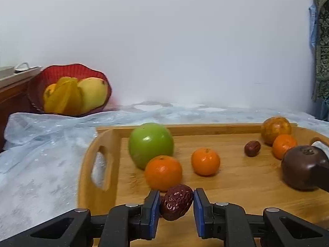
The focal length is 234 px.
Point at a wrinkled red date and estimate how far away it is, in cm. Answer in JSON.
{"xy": [176, 202], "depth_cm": 13.6}
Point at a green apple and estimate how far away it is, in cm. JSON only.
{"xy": [151, 146], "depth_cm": 26.9}
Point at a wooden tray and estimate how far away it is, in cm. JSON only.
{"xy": [242, 191], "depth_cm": 25.6}
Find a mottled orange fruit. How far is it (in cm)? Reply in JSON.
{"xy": [276, 129], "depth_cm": 34.2}
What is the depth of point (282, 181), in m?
0.272
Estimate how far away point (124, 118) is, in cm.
47.3
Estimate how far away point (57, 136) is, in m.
0.378
